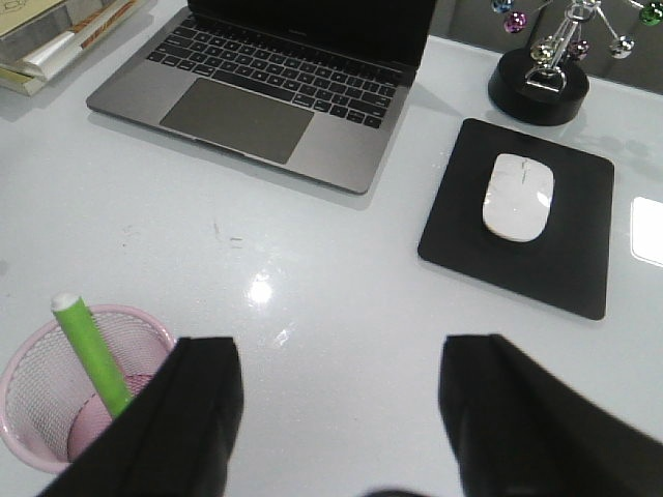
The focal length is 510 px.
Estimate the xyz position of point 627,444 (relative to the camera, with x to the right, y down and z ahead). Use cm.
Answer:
(4.2, 3.0, 7.3)

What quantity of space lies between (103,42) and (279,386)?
461 mm

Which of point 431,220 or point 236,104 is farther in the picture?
point 236,104

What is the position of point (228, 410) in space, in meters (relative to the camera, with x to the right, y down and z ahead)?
(-0.020, 0.035, 0.103)

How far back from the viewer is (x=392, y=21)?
57.0cm

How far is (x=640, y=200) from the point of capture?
0.515m

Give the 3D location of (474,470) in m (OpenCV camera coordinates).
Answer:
(0.026, 0.042, 0.092)

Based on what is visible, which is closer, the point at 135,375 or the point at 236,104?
the point at 135,375

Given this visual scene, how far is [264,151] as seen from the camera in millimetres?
498

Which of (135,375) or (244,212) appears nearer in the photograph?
(135,375)

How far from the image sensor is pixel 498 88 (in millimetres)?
574

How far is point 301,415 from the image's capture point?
0.362 m

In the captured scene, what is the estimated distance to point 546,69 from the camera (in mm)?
552

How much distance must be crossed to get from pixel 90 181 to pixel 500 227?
37.5 cm

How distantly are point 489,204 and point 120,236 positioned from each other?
0.327 m

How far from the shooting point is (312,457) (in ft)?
1.135

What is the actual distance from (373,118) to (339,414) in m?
0.310

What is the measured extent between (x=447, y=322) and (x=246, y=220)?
0.643 feet

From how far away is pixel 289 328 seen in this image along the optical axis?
400 millimetres

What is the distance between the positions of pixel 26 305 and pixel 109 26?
1.175ft

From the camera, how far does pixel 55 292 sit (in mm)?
403

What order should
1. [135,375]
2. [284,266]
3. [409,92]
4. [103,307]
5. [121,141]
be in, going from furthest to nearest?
[409,92]
[121,141]
[284,266]
[135,375]
[103,307]

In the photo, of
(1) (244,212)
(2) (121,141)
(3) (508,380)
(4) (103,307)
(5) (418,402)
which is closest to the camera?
(3) (508,380)
